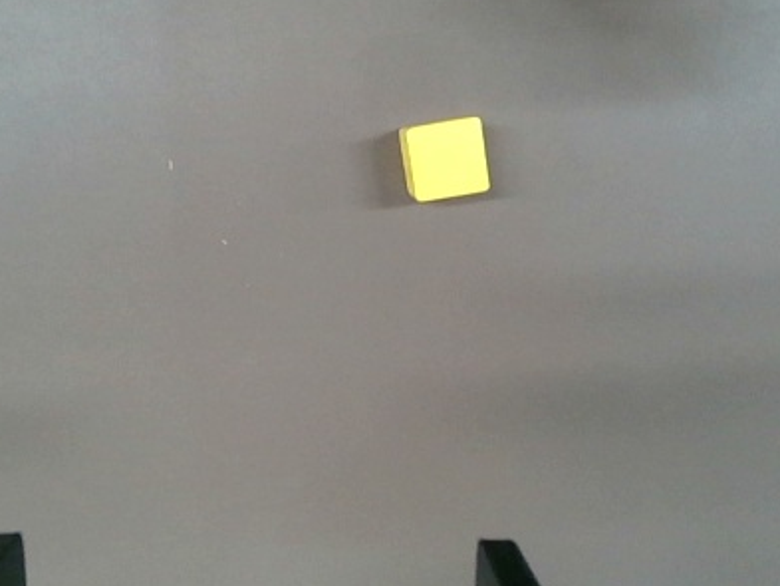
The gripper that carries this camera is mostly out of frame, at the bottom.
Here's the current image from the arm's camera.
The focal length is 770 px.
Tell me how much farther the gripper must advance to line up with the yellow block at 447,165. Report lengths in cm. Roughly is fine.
36 cm
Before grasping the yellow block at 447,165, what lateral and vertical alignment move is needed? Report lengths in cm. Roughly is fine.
right: 11 cm / up: 9 cm
